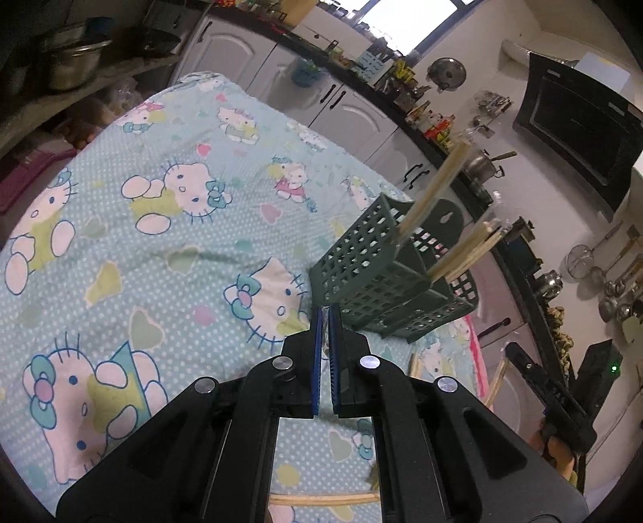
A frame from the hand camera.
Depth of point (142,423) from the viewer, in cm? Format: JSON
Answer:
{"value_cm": 9.7}
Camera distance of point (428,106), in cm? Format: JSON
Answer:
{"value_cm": 152.3}
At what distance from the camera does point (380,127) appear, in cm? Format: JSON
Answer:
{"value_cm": 124.1}
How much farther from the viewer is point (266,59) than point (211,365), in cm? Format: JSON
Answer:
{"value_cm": 75.9}
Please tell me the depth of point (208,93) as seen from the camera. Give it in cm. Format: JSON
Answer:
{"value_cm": 37.6}
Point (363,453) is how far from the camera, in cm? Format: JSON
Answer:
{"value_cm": 17.5}
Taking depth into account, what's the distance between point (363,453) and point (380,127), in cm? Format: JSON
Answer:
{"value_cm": 143.3}
